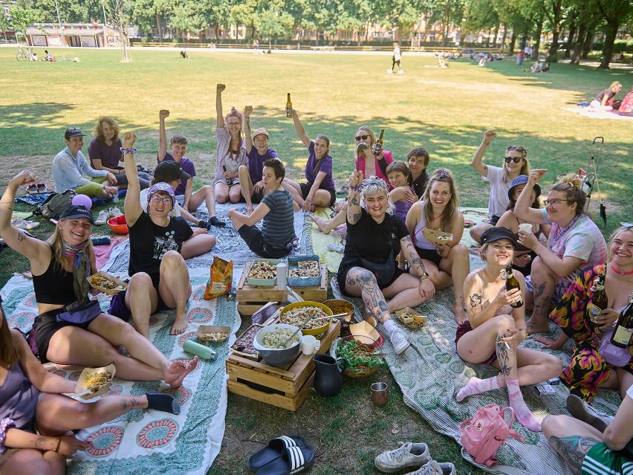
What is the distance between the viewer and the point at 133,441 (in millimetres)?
3551

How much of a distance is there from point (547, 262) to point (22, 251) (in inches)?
204

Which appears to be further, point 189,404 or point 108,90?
point 108,90

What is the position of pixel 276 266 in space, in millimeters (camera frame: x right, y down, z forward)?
(-499, 360, 5459)

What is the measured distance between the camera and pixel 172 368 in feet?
13.2

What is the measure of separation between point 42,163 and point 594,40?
77.0 metres

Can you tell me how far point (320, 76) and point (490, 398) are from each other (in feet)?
101

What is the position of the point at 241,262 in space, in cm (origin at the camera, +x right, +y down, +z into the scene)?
(-113, 38, 664)

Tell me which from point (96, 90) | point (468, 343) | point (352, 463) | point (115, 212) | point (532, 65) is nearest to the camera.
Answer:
point (352, 463)

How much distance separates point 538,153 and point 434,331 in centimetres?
932

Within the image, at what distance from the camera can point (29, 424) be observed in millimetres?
3163

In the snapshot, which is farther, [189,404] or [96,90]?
[96,90]

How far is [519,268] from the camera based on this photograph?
5588mm

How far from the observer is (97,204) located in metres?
8.58

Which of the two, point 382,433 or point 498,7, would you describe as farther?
point 498,7

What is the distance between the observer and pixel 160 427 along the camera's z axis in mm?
3712

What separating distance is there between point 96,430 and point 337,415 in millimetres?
1996

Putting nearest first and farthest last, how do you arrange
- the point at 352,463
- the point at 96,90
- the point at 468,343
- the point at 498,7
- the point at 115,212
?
the point at 352,463, the point at 468,343, the point at 115,212, the point at 96,90, the point at 498,7

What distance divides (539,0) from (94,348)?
151ft

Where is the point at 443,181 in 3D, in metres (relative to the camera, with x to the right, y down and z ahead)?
(1.57, -0.69, 5.36)

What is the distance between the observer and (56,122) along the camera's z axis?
50.3ft

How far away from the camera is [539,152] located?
1229 centimetres

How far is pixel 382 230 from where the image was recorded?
17.5 ft
